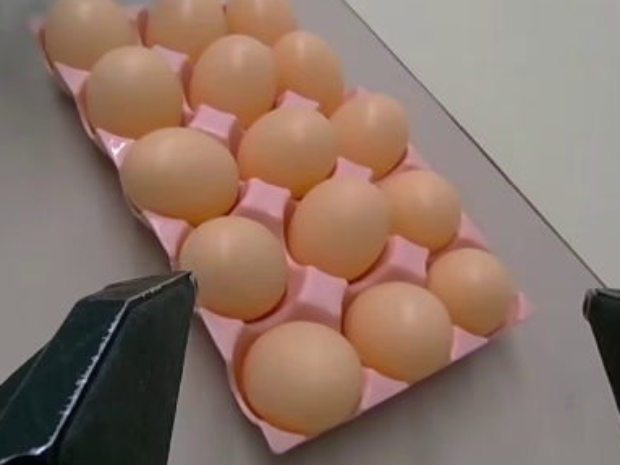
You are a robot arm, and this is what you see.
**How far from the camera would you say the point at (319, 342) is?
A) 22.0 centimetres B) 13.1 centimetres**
A) 22.0 centimetres

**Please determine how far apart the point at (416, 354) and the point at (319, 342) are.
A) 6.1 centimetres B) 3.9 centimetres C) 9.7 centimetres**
B) 3.9 centimetres

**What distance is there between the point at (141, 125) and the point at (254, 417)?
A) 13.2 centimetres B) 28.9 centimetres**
A) 13.2 centimetres

